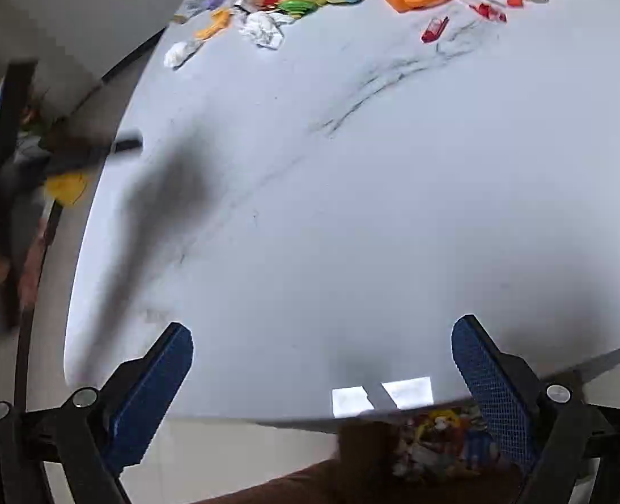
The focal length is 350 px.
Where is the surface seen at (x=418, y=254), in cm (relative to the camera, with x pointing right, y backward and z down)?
(6.6, -20.7, 0.2)

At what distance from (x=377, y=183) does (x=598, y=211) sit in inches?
6.10

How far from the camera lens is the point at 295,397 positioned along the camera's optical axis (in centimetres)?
20.6

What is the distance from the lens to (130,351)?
0.286 m

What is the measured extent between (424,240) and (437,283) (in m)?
0.029

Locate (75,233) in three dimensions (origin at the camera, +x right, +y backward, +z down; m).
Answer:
(-1.584, -1.969, -0.097)

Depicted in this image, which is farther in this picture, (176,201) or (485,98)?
(176,201)

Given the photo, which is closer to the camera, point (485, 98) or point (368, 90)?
point (485, 98)

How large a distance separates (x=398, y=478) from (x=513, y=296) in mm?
655

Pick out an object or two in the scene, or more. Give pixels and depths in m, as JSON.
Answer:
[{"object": "crumpled white paper wad", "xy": [182, 51], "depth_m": 0.473}, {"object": "white round table", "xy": [433, 206], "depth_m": 0.214}]

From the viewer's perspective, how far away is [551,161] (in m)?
0.185

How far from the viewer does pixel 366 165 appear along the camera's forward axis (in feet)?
0.815

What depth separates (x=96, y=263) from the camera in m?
0.370

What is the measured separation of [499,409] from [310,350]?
0.491 feet

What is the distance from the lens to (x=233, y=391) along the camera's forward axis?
0.740ft

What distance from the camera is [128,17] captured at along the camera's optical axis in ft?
8.340

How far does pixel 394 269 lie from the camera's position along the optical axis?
21.0cm

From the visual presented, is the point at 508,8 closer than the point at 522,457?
No
